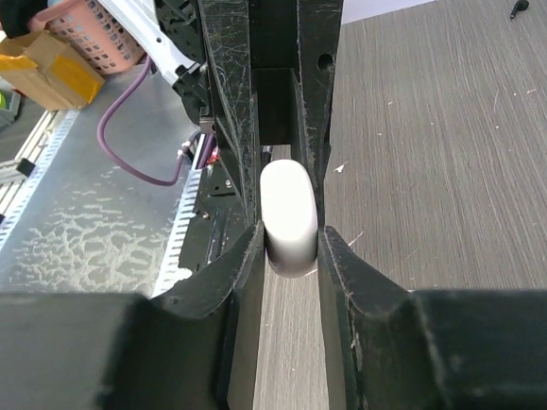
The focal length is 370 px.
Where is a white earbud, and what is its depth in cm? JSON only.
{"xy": [288, 207], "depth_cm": 13.8}
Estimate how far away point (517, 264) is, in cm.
33.7
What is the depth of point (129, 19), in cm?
39.6
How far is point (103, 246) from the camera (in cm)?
52.7
